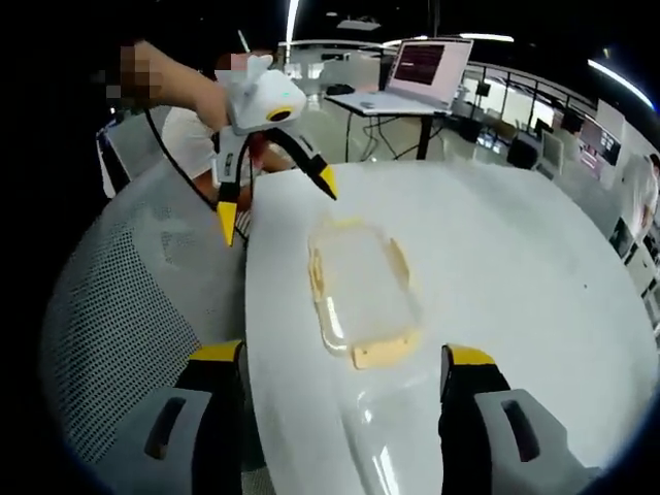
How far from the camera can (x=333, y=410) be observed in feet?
0.51

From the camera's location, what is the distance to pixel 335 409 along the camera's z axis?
15.6 cm

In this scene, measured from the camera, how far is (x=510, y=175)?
554 millimetres

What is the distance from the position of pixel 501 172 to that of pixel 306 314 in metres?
0.76

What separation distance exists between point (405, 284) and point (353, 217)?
0.14m

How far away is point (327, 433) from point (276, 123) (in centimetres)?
30.6

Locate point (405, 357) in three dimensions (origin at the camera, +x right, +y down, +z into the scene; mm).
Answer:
(66, 105, 190)

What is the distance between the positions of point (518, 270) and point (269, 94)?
409 millimetres

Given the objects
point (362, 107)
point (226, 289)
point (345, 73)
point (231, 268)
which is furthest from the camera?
point (345, 73)

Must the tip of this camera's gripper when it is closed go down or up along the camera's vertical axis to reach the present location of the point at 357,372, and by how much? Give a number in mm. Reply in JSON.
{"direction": "down", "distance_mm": 58}

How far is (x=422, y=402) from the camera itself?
0.16m

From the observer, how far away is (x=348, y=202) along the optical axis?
1.225 ft

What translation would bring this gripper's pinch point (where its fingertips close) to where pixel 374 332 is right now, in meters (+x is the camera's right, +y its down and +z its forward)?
(0.026, 0.028, 0.084)

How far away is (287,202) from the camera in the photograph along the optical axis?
0.38 m

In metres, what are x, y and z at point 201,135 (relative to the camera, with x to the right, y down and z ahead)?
(-0.354, -0.300, 0.427)

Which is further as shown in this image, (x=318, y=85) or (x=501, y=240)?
(x=318, y=85)

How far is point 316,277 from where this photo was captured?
23.3 cm

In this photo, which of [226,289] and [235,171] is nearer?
[235,171]

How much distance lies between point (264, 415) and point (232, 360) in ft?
0.40

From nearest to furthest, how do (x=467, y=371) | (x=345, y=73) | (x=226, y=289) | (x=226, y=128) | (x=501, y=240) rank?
(x=467, y=371) → (x=226, y=128) → (x=226, y=289) → (x=501, y=240) → (x=345, y=73)

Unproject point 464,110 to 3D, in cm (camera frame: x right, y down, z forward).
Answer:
(272.6, -303.6, 342.1)

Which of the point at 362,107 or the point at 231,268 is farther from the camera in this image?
the point at 362,107

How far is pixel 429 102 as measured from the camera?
47.2cm

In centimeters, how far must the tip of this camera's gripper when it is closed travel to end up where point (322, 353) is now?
8.6

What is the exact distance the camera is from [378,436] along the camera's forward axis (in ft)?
0.45

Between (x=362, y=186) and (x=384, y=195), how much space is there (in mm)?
51

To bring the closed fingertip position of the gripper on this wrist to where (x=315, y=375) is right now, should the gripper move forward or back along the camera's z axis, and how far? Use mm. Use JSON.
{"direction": "forward", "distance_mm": 52}
